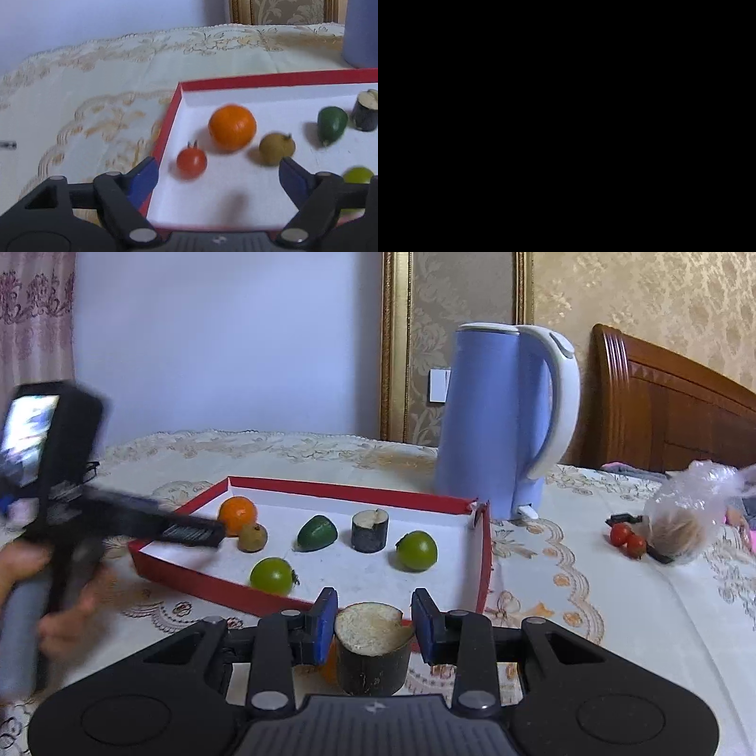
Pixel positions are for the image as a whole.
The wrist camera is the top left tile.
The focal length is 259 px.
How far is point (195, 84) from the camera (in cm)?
29.9
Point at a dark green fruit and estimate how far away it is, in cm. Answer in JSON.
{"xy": [331, 123], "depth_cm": 22.2}
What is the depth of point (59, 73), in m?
0.461
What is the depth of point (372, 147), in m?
0.217
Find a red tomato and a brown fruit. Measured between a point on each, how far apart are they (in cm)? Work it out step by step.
Red tomato: pixel (192, 163), depth ≈ 20.5 cm
Brown fruit: pixel (277, 150), depth ≈ 20.5 cm
Gap across the image ≈ 7.1 cm
Depth gap = 20.5 - 20.5 = 0.0 cm
Distance = √(gap across the image² + depth gap²) = √(7.1² + 0.0²) = 7.1 cm
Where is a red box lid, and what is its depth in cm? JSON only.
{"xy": [295, 78], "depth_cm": 29.1}
